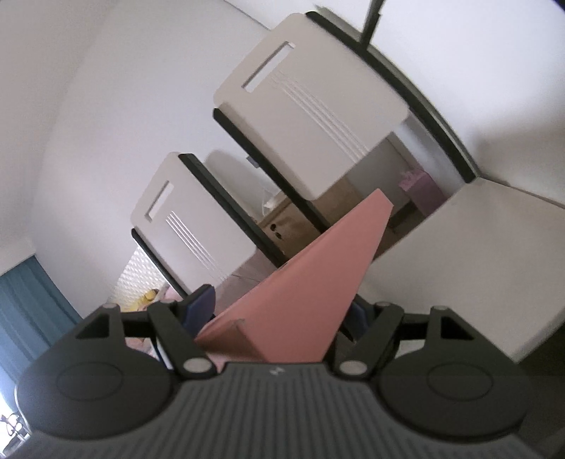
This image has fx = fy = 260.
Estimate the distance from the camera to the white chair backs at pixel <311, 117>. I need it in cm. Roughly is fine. 50 centimeters
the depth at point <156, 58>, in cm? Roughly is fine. 134 centimeters
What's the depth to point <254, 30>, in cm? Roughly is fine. 117 centimeters
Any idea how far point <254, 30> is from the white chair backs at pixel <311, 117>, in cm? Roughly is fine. 113 centimeters
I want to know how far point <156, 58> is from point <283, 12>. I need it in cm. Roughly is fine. 111 centimeters
